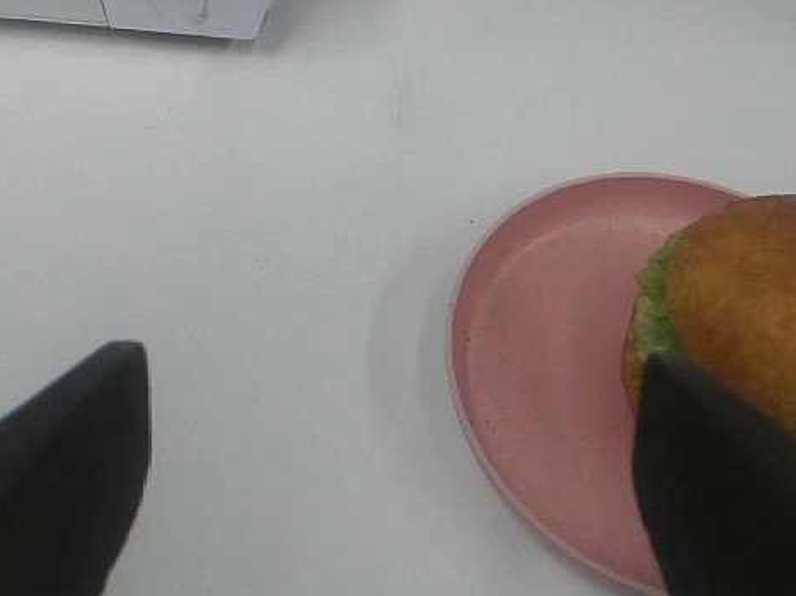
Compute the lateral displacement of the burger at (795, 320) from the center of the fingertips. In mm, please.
140 mm to the right
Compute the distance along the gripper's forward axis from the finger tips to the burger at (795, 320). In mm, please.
Roughly 159 mm
